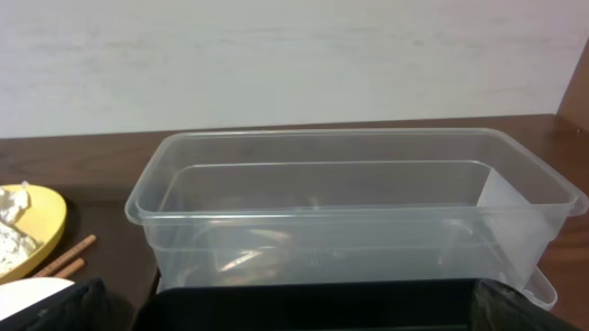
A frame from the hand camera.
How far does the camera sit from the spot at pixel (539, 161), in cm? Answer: 29.7 cm
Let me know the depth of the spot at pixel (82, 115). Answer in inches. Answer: 22.9 in
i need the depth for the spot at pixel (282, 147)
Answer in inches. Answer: 13.7 in
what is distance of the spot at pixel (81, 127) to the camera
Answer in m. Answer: 0.591 m
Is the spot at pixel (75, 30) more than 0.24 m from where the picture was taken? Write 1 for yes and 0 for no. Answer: 1
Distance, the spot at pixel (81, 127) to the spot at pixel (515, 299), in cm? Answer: 65.6 cm
